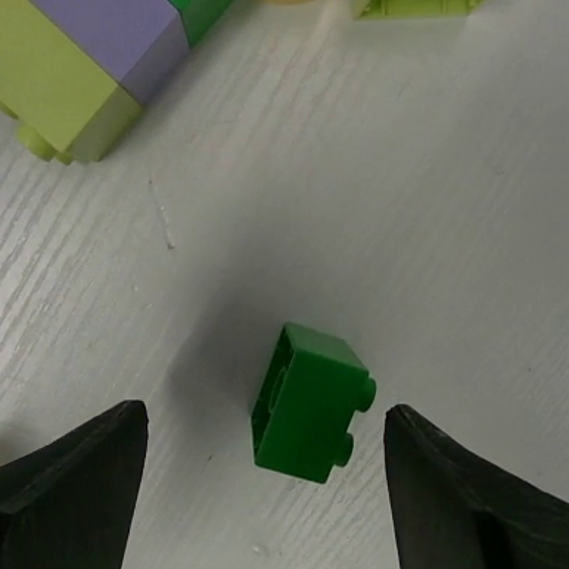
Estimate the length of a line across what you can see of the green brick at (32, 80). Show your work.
True size ~ 1.9 cm
Edge pixels: (5, 110), (70, 40)
Size in pixels = sqrt((70 - 5)**2 + (110 - 40)**2) = 96 px
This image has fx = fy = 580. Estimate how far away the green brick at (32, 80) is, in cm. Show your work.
Depth = focal length * true size / size in pixels = 580 * 1.9 / 96 = 11.5 cm
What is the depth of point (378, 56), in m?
0.146
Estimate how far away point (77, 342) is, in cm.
15.8
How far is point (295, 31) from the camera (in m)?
0.143
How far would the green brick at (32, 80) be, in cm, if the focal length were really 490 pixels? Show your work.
Depth = focal length * true size / size in pixels = 490 * 1.9 / 96 = 9.7 cm
